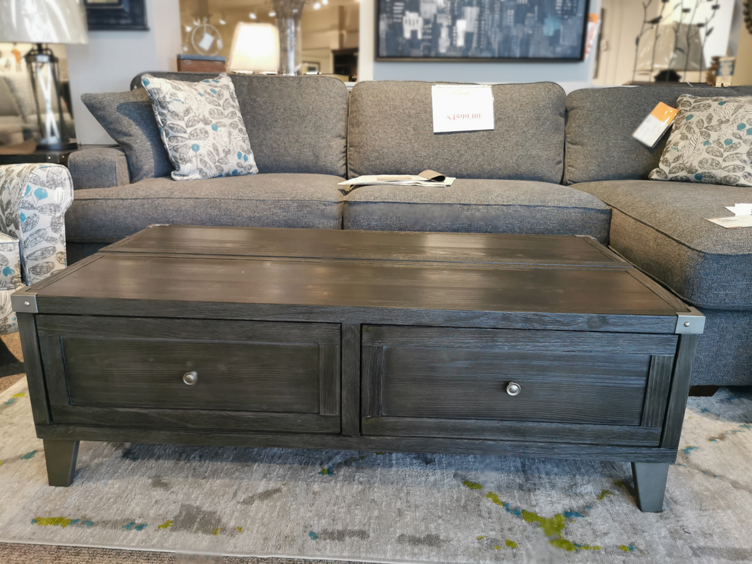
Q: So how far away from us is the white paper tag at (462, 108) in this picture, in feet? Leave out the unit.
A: 8.0
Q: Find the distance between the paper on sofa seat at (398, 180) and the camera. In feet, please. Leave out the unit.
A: 7.3
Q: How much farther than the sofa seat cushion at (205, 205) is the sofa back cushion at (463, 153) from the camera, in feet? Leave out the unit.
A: 1.2
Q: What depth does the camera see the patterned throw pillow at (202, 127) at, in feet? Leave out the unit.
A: 7.3
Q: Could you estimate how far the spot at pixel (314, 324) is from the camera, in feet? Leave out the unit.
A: 4.7
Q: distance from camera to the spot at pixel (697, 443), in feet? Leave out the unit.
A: 5.4
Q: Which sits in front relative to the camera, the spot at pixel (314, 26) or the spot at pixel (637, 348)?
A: spot at pixel (637, 348)
